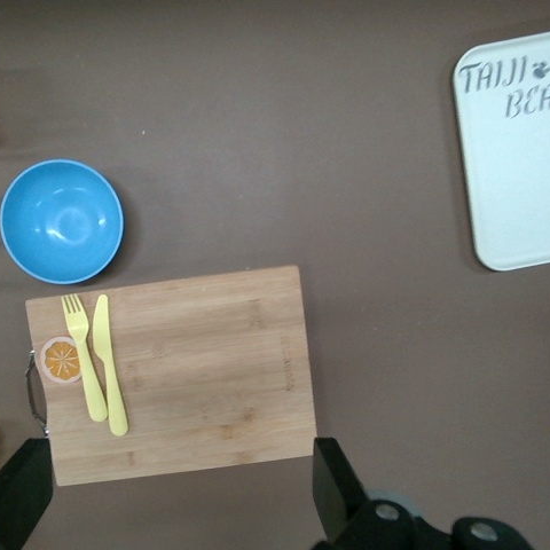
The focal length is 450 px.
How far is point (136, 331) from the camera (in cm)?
53.3
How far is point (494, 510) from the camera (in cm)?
57.0
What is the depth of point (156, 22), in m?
0.516
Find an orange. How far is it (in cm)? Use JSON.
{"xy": [59, 361], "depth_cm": 53.2}
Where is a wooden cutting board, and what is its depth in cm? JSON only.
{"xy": [211, 354], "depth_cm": 53.6}
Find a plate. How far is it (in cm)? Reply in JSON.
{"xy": [61, 220], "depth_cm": 52.2}
